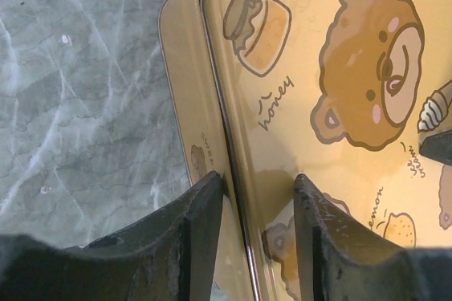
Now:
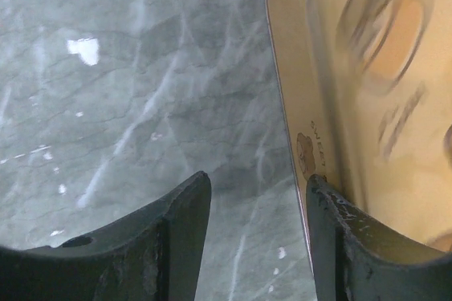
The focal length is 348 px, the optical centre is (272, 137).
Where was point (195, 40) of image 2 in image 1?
[77, 94]
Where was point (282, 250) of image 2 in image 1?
hidden
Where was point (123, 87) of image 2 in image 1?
[3, 146]
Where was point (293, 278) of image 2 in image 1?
hidden
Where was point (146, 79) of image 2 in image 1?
[28, 135]
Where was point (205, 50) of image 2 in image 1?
[88, 102]
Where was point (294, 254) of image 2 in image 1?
hidden
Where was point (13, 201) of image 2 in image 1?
out of view
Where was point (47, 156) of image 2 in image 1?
out of view
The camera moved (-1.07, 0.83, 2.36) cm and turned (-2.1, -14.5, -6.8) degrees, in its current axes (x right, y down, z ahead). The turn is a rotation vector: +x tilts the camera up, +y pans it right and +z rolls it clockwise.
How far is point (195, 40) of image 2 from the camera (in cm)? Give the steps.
Same point in image 1: (77, 94)
Lens distortion: small
With the camera's turn undone = (77, 94) rotated by (2.1, 14.5, 6.8) degrees = (186, 70)
Parallax in y = 70 - 40 = 30 px
Pixels from centre = 70 - 137 = -67 px
Depth = (focal length * move down - pixels from centre * move ahead) / parallax = (348 * 0.83 - (-67) * 2.36) / 30 = (288.84 - (-158.12)) / 30 = 446.96 / 30 = 14.9 cm
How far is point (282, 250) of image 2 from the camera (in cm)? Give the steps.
Same point in image 1: hidden, so can't triangulate
Estimated depth ≈ 18.5 cm
